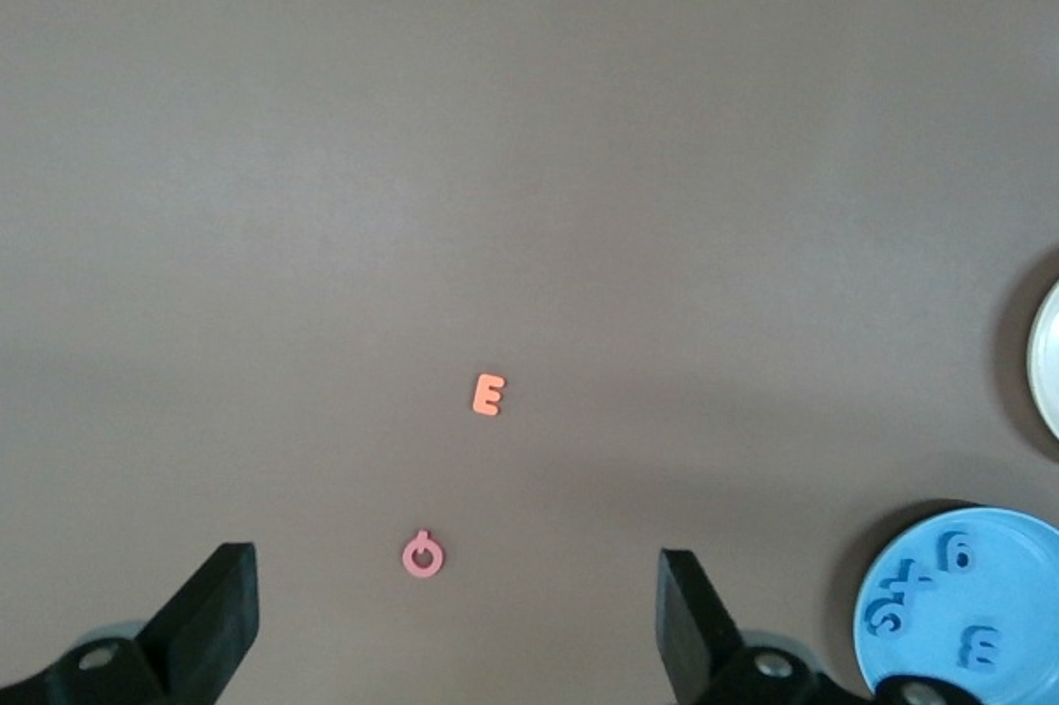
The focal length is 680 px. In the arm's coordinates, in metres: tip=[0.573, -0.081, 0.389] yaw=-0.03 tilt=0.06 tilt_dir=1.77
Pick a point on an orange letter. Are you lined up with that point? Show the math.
Orange letter: pixel (486, 399)
Spot straight below the gripper: (497, 388)
Offset right in the image ≈ -0.009 m
Offset up in the image ≈ -0.009 m
Image right, in the arm's axes = (cos(yaw), sin(yaw)) = (cos(-0.03), sin(-0.03)) = (1.000, -0.030)
Image up, in the arm's axes = (-sin(yaw), cos(yaw)) = (0.030, 1.000)
Move = offset right × image right + offset up × image up = -0.009 × (1.000, -0.030) + (-0.009) × (0.030, 1.000) = (-0.009, -0.009) m
Goal = tip + move = (0.573, -0.081) + (-0.009, -0.009) = (0.564, -0.090) m
Distance to move = √((-0.009)² + (-0.009)²) = 0.013 m
Lined up (within 0.02 m)? 0.013 < 0.02, so yes
